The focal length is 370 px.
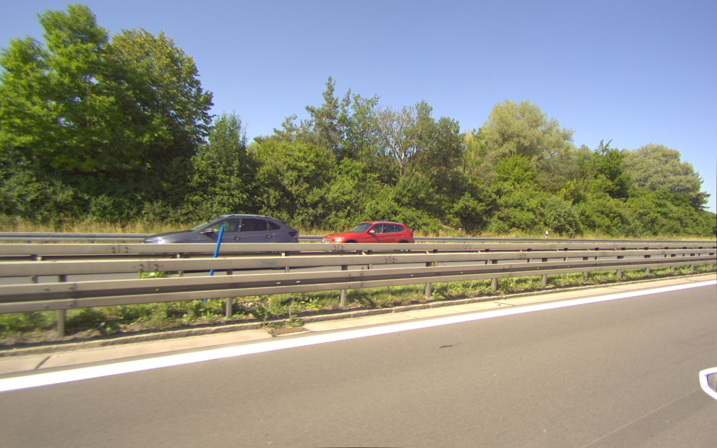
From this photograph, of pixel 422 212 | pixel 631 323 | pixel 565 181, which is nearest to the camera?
pixel 631 323

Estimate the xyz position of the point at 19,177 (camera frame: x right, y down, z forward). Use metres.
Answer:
(-16.79, -2.33, 18.10)

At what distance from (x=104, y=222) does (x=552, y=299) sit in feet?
68.3

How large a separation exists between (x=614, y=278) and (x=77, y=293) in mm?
13216

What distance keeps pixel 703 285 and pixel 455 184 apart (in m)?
26.0

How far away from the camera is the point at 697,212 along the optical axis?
7131cm

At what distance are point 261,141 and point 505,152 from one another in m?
34.1

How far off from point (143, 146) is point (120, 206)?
3620 millimetres

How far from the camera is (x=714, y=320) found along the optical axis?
20.8 feet

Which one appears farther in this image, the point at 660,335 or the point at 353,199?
the point at 353,199

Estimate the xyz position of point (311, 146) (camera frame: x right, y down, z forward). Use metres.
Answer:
(-4.07, -6.29, 29.89)

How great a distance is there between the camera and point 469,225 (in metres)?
35.2

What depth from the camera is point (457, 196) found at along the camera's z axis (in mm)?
34668

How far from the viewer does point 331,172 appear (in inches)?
1147

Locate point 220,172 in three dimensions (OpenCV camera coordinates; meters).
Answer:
(-8.74, -3.24, 22.86)

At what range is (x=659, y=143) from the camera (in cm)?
7187

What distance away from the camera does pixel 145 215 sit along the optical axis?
20919mm

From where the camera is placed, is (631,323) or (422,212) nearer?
(631,323)

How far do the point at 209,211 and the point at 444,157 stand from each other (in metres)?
20.8

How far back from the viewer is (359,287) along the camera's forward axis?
715 cm

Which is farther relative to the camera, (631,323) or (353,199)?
(353,199)

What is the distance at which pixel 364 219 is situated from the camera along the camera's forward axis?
2782cm

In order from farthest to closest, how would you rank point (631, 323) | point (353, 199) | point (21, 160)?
point (353, 199) > point (21, 160) > point (631, 323)
